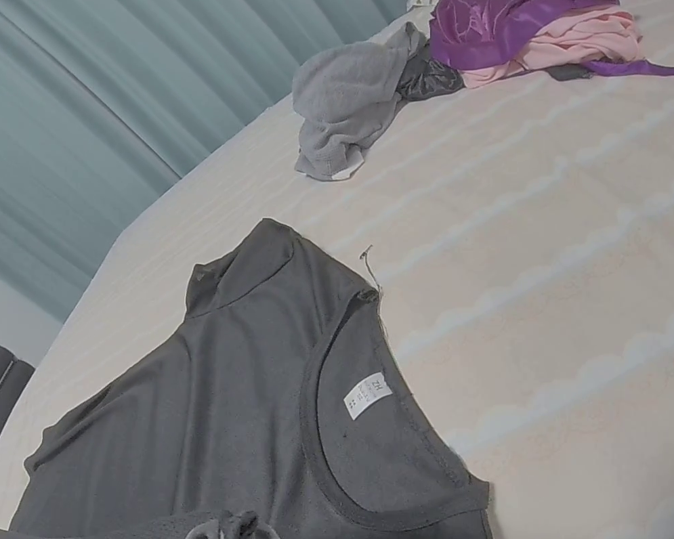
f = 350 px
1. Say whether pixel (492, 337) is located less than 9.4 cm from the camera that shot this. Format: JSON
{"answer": false}
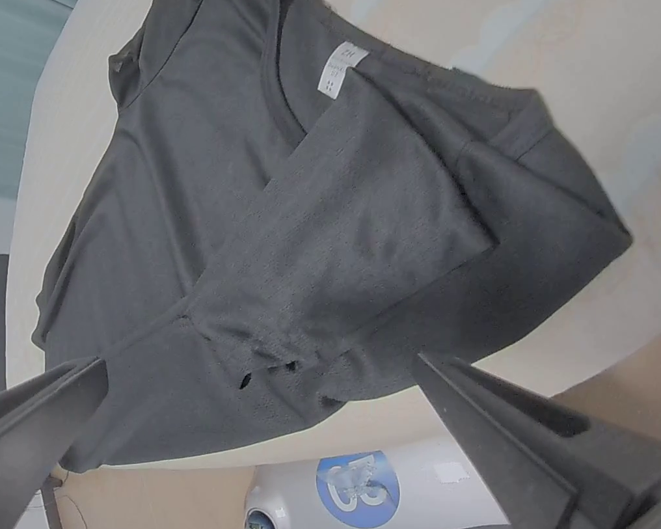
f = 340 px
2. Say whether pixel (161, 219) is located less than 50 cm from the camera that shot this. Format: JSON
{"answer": true}
